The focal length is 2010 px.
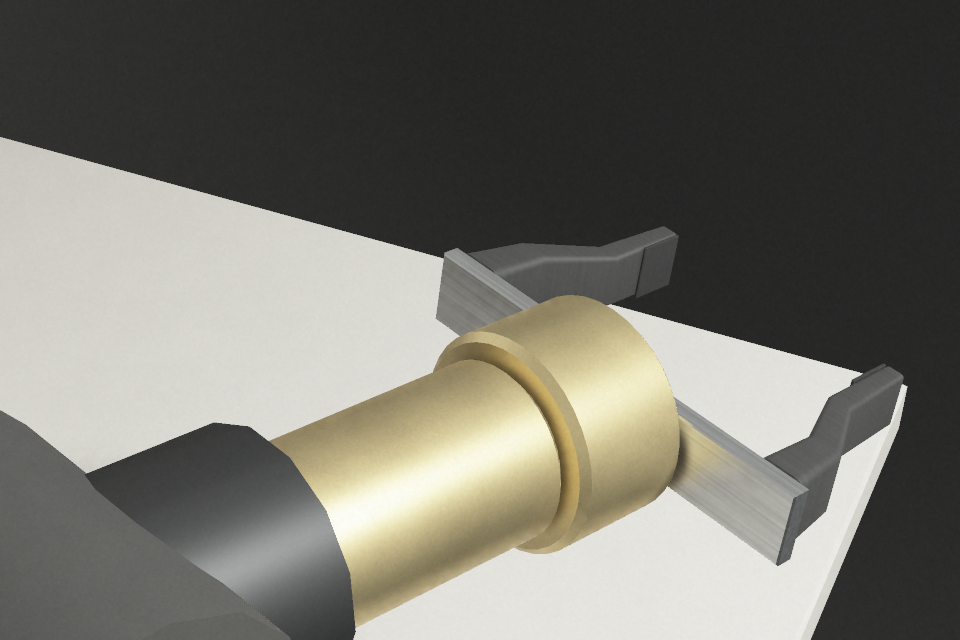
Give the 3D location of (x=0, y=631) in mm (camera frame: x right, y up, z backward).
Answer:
(-93, -60, -389)

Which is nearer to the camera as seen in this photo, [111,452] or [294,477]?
[294,477]

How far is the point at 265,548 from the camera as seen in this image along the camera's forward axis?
441 millimetres

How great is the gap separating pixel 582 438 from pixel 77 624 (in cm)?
15.8

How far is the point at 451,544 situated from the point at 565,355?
0.060 meters

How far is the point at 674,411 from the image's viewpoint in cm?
52.4

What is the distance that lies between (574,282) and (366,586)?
0.515 feet

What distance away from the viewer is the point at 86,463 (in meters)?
0.865

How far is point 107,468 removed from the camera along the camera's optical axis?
45.6cm

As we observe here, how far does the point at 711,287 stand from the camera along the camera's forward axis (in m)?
2.203

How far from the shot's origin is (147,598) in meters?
0.396

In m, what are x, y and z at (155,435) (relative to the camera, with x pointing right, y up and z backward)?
(-0.143, -0.051, -0.883)

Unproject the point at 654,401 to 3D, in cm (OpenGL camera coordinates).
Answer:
(4.5, -2.1, -52.0)

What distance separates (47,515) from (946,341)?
71.67 inches

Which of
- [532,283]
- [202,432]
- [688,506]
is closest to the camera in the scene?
[202,432]

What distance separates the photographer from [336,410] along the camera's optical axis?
2.961 feet

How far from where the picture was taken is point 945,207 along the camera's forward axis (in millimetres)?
2358

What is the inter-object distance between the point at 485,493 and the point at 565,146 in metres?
1.965

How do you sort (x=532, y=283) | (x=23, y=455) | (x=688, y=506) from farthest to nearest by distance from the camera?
(x=688, y=506), (x=532, y=283), (x=23, y=455)

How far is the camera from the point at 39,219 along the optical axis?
101.9 centimetres

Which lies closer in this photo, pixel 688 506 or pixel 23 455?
pixel 23 455

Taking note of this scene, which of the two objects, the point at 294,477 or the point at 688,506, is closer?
the point at 294,477

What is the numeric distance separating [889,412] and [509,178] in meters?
1.816
